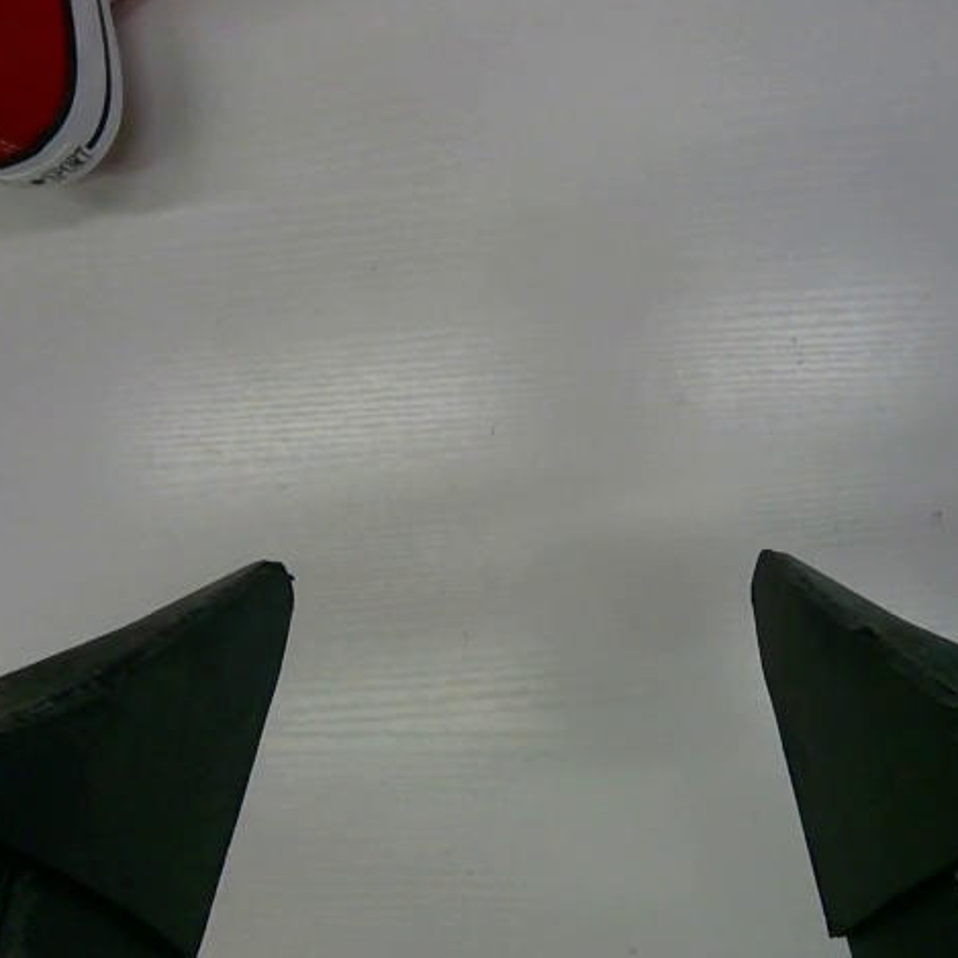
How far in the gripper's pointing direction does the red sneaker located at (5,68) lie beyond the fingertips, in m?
Looks like 0.167m.

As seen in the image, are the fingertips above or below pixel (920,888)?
The fingertips appear above pixel (920,888) in the image.

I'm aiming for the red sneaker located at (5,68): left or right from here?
Left, judging by the image.

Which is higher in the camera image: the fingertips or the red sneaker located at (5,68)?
The red sneaker located at (5,68) is higher in the camera image.

